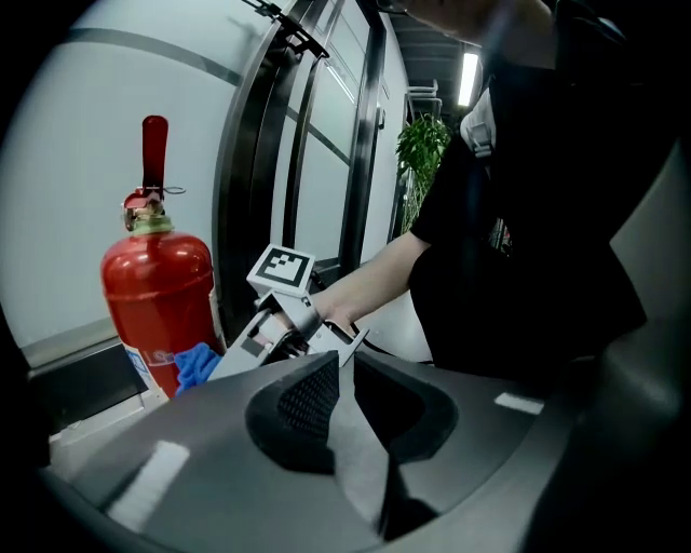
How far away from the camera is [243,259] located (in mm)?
481

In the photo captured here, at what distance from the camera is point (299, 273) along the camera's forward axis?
0.179m

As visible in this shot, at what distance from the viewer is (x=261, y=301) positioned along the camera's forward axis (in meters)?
0.152

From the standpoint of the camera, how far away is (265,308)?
0.521ft

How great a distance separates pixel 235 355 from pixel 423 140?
1981 millimetres

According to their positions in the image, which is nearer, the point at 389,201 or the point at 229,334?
the point at 229,334

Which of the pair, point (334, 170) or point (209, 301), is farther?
point (334, 170)

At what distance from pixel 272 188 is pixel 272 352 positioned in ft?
1.825

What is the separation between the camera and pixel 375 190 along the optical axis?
1316mm

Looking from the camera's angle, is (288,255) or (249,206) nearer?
(288,255)

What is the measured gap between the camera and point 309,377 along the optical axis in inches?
2.80

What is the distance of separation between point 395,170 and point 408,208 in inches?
20.25

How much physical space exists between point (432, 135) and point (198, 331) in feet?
6.837

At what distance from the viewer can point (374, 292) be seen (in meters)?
0.257

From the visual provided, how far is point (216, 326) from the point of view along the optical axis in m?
0.162

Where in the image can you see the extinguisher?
(163,297)

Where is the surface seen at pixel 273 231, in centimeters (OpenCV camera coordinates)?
(-26.8, -16.7, 56.7)

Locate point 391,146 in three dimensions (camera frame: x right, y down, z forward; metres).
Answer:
(0.487, -1.380, 1.419)

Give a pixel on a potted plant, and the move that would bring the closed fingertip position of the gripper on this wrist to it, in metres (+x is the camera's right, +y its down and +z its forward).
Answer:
(423, 152), offset (0.730, -1.221, 1.118)

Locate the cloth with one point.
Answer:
(197, 366)
